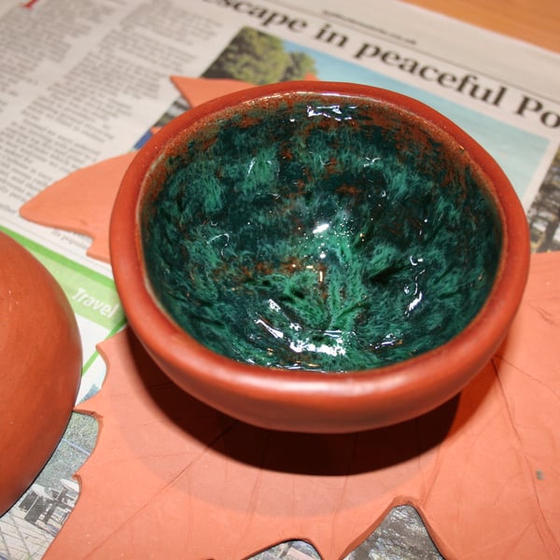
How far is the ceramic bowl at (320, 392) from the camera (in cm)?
16.0
